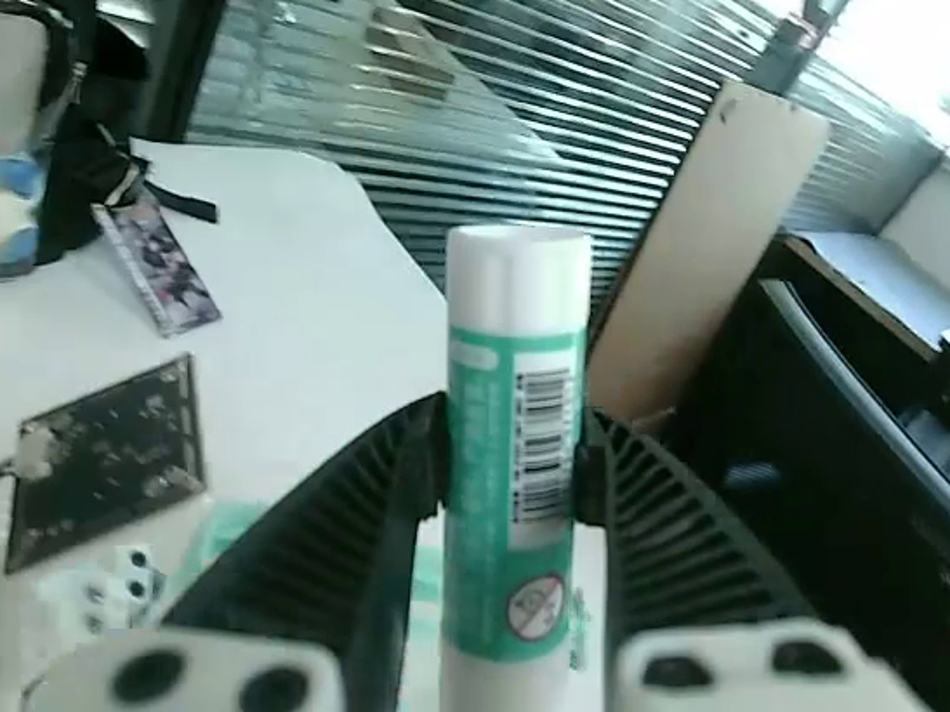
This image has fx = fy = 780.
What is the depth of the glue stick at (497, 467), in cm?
12.5
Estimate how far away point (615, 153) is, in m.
1.139
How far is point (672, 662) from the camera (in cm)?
7.4
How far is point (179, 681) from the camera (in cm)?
6.9
